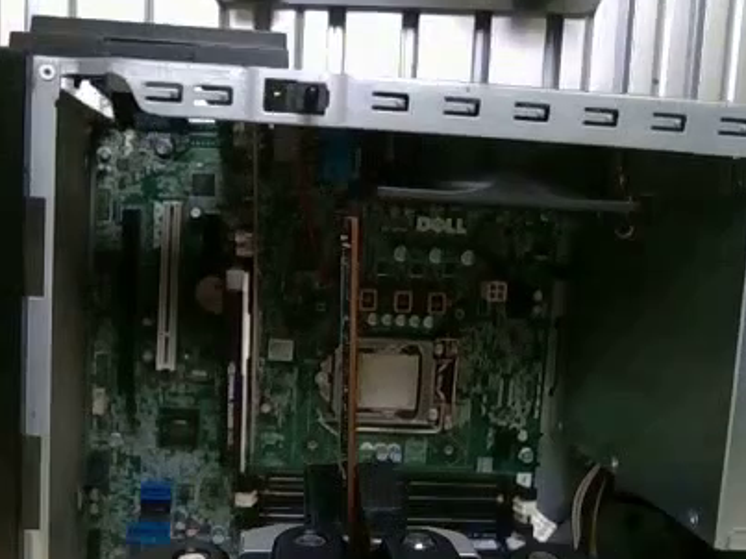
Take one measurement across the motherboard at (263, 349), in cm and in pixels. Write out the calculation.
Physical size ~ 24.9 cm
Edges: (91, 341), (553, 365)
Size in the image = sqrt((553 - 91)**2 + (365 - 341)**2) = 463 px
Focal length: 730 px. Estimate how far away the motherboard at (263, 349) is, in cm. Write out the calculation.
Distance = focal length * physical size / size in the image = 730 * 24.9 / 463 = 39.3 cm
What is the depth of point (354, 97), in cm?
22.3
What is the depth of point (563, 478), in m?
0.414
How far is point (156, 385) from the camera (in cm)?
38.9
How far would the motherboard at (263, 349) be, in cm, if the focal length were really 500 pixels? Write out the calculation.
Distance = focal length * physical size / size in the image = 500 * 24.9 / 463 = 26.9 cm
